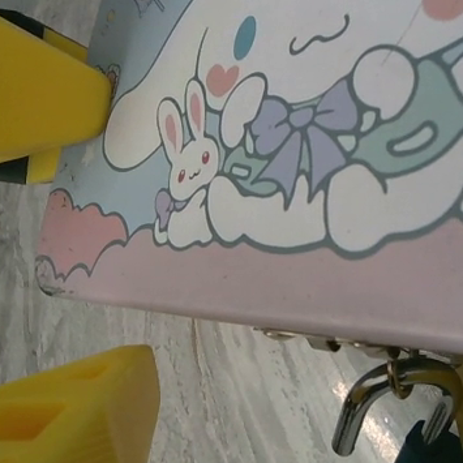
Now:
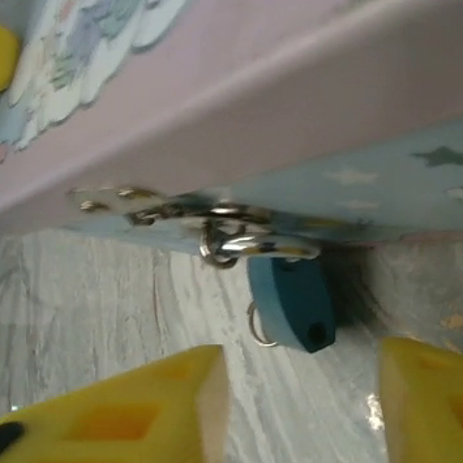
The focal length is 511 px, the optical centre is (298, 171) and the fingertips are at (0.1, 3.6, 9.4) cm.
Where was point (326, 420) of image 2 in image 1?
out of view
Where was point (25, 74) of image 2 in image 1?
[141, 135]
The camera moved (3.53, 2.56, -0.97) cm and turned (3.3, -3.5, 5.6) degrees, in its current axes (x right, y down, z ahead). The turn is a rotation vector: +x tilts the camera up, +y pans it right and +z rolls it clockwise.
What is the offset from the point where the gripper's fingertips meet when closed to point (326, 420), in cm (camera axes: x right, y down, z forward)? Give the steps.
Same point in image 1: out of view, so can't triangulate
Depth by eye: about 11.8 cm
Right of the camera = (x - centre x) * depth / focal length = (326 - 298) * 11.8 / 511 = 0.6 cm
Down from the camera = (y - centre y) * depth / focal length = (420 - 171) * 11.8 / 511 = 5.7 cm
Offset = (right, down, depth) - fingertips = (0.6, 5.7, 11.8) - (0.1, 3.6, 9.4) = (0.5, 2.1, 2.4) cm
Between the fingers? no
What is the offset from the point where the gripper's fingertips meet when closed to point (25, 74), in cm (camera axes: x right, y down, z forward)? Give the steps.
Same point in image 1: (141, 135)
Lens distortion: small
Corrected for the turn = (141, 135) rotated by (-3.3, 3.5, -5.6) degrees = (173, 178)
Parallax in x = 173 - 25 = 148 px
Pixels from centre = 173 - 298 = -125 px
Depth = (focal length * move right - pixels from centre * move ahead) / parallax = (511 * 3.53 - (-125) * (-0.97)) / 148 = (1803.83 - 121.25) / 148 = 1682.58 / 148 = 11.4 cm
Right of the camera = (x - centre x) * depth / focal length = (25 - 298) * 11.4 / 511 = -6.1 cm
Down from the camera = (y - centre y) * depth / focal length = (74 - 171) * 11.4 / 511 = -2.2 cm
Offset = (right, down, depth) - fingertips = (-6.1, -2.2, 11.4) - (0.1, 3.6, 9.4) = (-6.2, -5.8, 2.0) cm
Between the fingers? no
